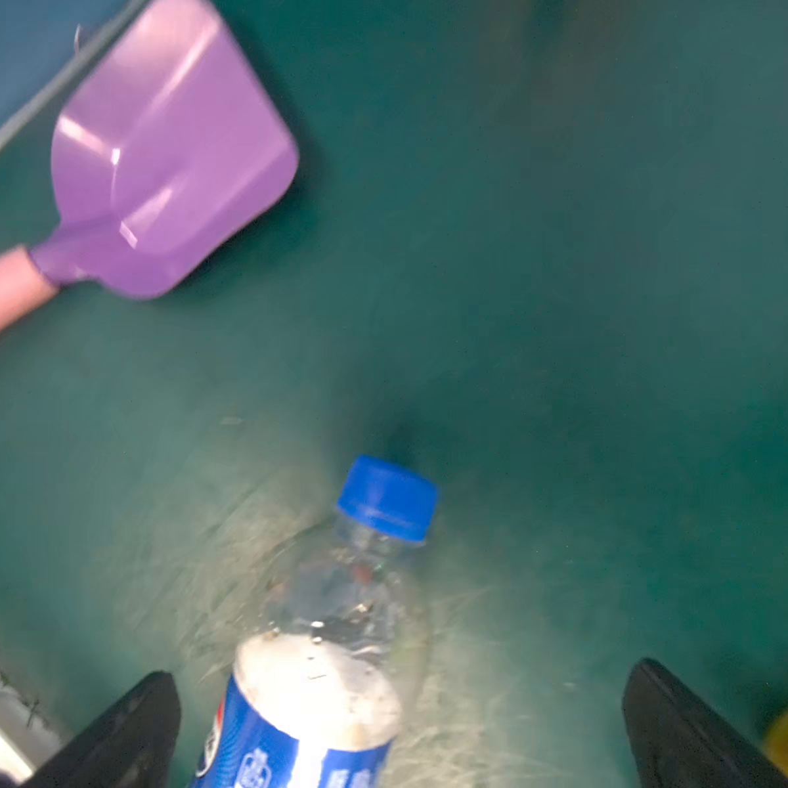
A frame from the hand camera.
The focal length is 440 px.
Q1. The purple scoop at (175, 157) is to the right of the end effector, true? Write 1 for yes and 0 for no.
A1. 0

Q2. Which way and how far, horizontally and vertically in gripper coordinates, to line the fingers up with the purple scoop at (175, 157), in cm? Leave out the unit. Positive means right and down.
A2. -7.5, -9.7

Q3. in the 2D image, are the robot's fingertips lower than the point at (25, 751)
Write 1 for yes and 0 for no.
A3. 0

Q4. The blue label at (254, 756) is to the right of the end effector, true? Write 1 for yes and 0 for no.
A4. 0

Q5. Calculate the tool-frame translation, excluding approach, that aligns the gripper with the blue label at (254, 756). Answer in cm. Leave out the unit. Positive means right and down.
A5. -3.9, 4.4

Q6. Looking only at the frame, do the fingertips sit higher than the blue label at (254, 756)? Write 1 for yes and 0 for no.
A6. 1

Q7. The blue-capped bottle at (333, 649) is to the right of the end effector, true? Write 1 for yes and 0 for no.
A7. 0

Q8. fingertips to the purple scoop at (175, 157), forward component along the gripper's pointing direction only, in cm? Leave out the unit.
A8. 11.7

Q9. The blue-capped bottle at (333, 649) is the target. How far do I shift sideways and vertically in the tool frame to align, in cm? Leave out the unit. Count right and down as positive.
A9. -1.7, 2.2

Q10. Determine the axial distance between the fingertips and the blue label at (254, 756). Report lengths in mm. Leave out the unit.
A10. 10

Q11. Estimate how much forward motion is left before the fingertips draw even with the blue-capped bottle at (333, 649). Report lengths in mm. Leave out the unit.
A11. 24

